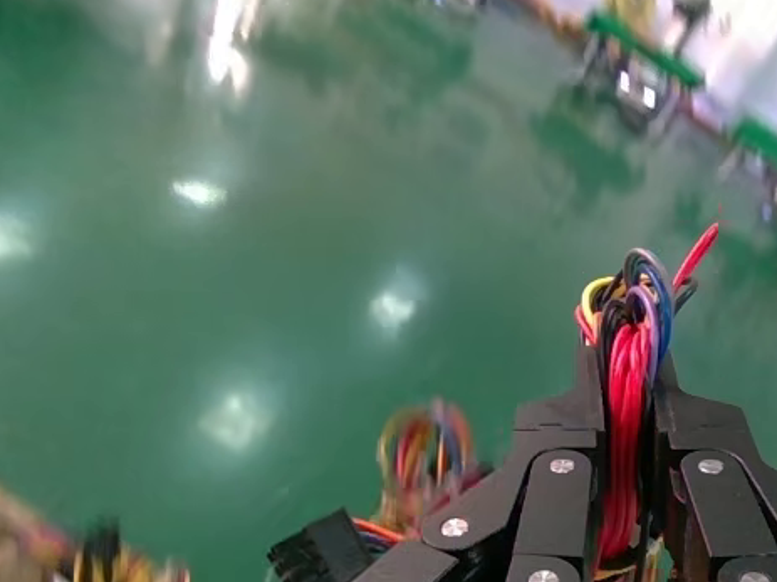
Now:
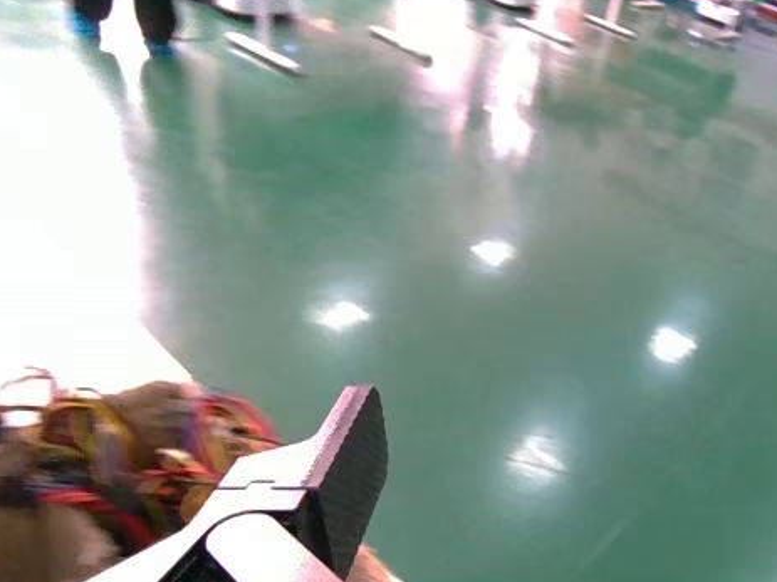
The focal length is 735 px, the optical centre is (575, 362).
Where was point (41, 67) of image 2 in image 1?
out of view
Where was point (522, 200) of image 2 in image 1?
[234, 140]
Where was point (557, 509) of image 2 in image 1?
[241, 459]
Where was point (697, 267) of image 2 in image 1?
[411, 234]
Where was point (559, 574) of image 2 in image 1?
[236, 522]
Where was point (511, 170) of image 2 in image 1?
[222, 106]
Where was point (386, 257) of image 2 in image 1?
[62, 184]
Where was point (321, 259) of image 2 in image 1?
out of view
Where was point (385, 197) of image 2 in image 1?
[65, 115]
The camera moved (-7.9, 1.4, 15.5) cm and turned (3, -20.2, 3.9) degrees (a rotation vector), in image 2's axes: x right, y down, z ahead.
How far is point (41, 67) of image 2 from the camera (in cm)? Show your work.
Match in image 1: out of view, so can't triangulate
Estimated depth ~ 258.8 cm
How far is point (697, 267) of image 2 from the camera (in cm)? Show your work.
Match in image 1: (411, 234)
Lens distortion: small
Without the rotation = (411, 234) rotated by (-3, 20.2, -3.9) degrees = (667, 278)
Disparity in x = 667 - 697 = -30 px
Pixels from centre = 667 - 575 = 92 px
Depth = (focal length * move right - pixels from centre * move ahead) / disparity = (735 * (-7.9) - 92 * 15.5) / (-30) = (-5806.5 - 1426) / (-30) = -7232.5 / (-30) = 241.1 cm
